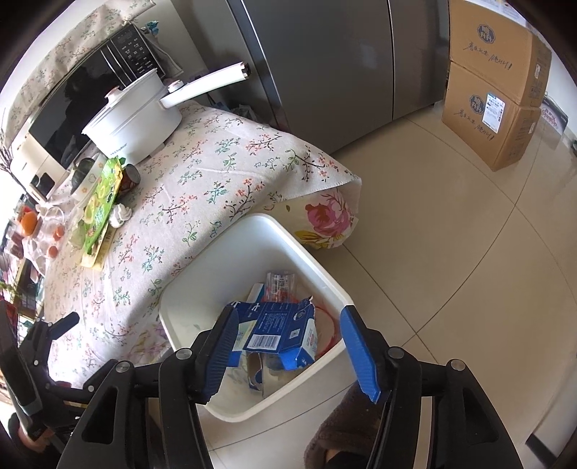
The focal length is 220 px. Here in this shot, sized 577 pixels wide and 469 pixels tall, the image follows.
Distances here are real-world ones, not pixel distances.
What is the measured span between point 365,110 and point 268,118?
0.941 ft

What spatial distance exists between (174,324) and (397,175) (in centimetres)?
66.5

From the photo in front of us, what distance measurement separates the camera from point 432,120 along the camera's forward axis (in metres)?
0.652

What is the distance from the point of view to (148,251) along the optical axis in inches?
10.62

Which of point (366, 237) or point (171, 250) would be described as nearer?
point (171, 250)

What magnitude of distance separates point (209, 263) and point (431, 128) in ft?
2.958

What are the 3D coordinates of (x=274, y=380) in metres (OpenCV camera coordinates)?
(-0.023, 0.188, 0.292)

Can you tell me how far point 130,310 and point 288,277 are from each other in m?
0.268

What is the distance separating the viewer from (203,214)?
0.873 feet

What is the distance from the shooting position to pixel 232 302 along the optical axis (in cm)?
41.3

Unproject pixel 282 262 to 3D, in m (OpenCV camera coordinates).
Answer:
(-0.014, 0.016, 0.393)

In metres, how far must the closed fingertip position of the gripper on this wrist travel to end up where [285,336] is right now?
0.195

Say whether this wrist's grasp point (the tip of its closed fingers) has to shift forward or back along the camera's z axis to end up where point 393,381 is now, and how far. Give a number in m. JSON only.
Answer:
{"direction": "back", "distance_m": 0.069}

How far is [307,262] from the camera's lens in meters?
0.260

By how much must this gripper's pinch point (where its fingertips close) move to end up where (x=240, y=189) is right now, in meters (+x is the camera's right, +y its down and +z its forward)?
(-0.063, -0.116, 0.136)

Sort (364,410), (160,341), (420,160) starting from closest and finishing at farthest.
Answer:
(364,410), (160,341), (420,160)

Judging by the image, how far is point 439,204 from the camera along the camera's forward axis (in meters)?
0.512

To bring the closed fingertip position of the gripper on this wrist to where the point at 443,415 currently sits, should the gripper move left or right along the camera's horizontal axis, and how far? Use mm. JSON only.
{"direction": "right", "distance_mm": 51}

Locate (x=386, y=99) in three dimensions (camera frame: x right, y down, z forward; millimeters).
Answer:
(307, -493, 532)

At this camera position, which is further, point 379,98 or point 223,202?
point 379,98

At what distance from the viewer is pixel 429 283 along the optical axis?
1.456ft

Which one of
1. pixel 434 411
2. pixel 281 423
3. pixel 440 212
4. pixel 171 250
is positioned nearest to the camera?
pixel 434 411

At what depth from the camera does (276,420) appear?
0.404 meters

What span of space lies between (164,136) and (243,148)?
25.4cm

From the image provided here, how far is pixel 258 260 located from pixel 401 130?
2.346ft

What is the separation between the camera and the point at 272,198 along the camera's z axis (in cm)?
30.3
